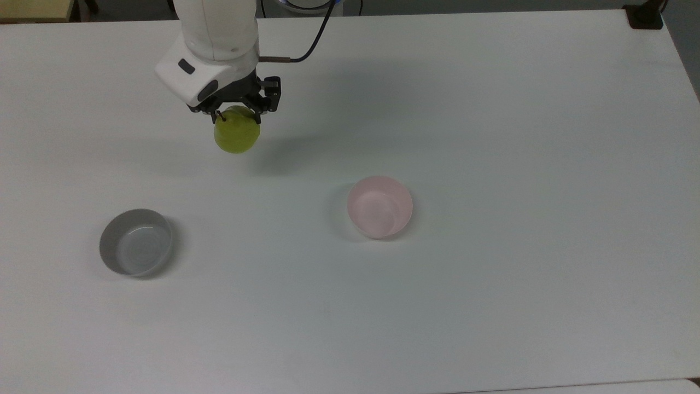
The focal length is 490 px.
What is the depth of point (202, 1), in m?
0.48
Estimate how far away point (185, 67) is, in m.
0.57
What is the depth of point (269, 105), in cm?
73.9
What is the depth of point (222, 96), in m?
0.66
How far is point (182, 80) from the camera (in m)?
0.57
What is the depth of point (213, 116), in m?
0.76
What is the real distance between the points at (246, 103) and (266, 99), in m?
0.04
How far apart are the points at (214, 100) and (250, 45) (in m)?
0.16
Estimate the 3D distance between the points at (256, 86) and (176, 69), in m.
0.14
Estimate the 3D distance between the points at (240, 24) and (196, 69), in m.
0.09
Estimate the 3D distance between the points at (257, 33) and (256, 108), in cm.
17.3
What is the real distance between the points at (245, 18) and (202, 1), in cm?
5.7
